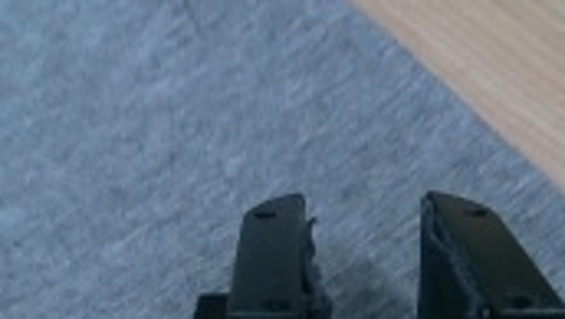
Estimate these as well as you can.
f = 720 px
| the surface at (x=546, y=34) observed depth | 0.148 m |
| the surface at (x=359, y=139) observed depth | 0.118 m |
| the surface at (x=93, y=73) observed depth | 0.137 m |
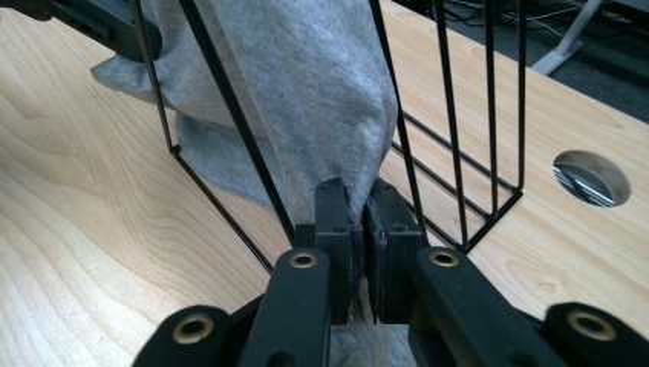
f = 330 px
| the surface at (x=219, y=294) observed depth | 0.188 m |
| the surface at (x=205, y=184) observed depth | 0.230 m |
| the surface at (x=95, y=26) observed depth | 0.147 m |
